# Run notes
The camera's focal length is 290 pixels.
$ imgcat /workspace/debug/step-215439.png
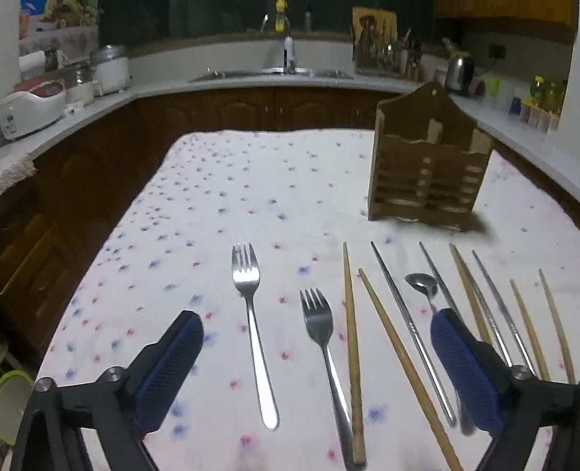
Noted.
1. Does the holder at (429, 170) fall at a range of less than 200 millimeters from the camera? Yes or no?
no
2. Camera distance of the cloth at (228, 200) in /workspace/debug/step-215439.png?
around 458 millimeters
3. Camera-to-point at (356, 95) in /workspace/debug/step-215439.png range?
around 1289 millimeters
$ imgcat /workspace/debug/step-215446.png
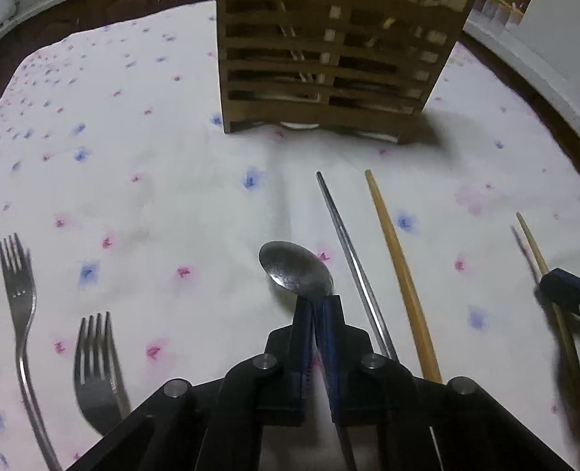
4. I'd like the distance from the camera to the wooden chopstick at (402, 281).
around 153 millimeters
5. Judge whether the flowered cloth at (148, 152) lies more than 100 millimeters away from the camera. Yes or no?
yes
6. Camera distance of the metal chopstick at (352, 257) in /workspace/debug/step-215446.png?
around 161 millimeters
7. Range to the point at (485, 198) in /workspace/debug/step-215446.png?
around 197 millimeters
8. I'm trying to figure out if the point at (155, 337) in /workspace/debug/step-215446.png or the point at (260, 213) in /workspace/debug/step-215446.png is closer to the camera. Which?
the point at (155, 337) in /workspace/debug/step-215446.png
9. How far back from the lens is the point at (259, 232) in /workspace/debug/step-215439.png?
around 384 millimeters
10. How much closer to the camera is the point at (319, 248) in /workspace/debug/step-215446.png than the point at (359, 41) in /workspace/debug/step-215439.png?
1346 millimeters
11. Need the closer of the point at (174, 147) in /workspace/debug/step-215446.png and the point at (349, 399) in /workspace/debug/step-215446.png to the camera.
the point at (349, 399) in /workspace/debug/step-215446.png
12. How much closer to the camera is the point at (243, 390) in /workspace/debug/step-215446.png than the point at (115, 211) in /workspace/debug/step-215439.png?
1161 millimeters
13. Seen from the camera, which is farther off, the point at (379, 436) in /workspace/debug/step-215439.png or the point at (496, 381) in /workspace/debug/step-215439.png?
the point at (379, 436) in /workspace/debug/step-215439.png
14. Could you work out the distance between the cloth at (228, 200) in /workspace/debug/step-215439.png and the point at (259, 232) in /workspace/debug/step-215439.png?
around 107 millimeters
